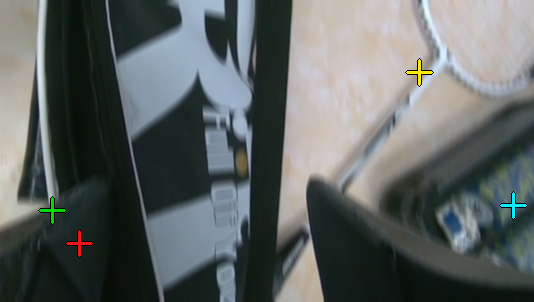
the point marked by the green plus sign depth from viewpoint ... 4 inches.
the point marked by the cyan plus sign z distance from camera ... 13 inches.
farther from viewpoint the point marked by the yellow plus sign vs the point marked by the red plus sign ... The point marked by the yellow plus sign.
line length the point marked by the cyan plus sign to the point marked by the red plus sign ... 13 inches.
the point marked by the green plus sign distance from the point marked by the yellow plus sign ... 14 inches.
